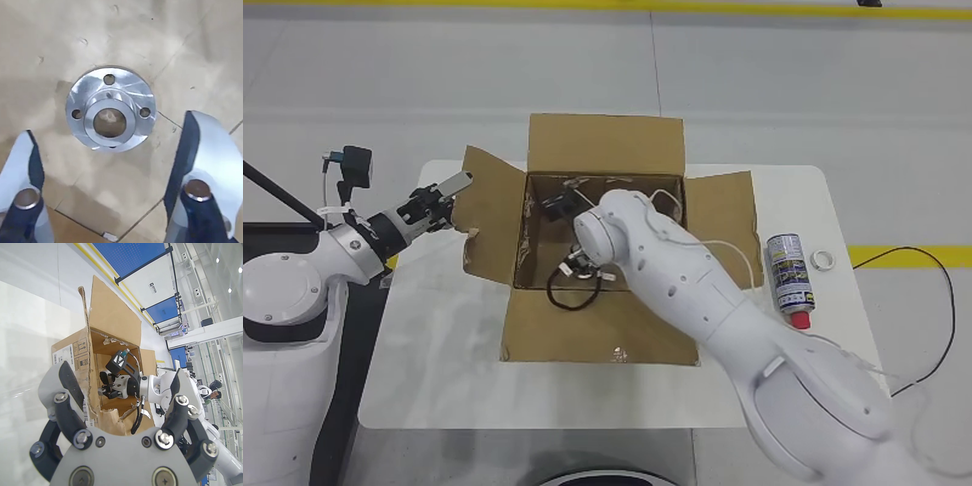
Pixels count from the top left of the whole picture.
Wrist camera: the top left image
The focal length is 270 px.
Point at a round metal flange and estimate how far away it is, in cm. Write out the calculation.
Position in the image: (111, 112)
Edge pixels: (66, 109), (156, 109)
Size in pixels = 156 − 66 = 90 px
Physical size ≈ 5.7 cm
Distance = focal length × physical size ÷ size in pixels = 270 × 5.7 ÷ 90 = 17.1 cm
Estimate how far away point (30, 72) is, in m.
0.171
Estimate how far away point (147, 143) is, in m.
0.184
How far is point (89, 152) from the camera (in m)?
0.191
